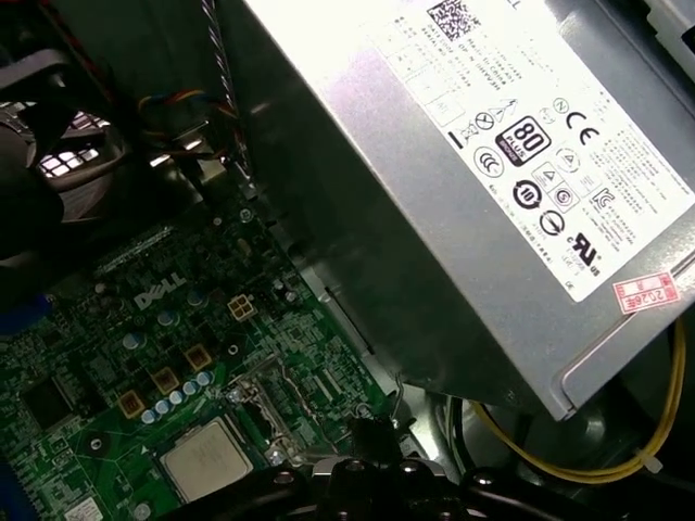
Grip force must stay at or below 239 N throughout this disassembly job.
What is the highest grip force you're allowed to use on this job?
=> 239 N
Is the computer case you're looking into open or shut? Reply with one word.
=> Open
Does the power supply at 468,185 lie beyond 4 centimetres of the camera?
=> yes
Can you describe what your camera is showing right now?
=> The inside of a computer is in view, with a green circuit board, a silver processor, a dark fan, a large labelled grey metal box and some yellow cables.
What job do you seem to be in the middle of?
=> I seem to be working inside an opened desktop computer, perhaps taking it apart or servicing it.
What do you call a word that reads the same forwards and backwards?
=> A word that reads the same in both directions is called a palindrome.
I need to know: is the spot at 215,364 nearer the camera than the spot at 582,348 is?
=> no
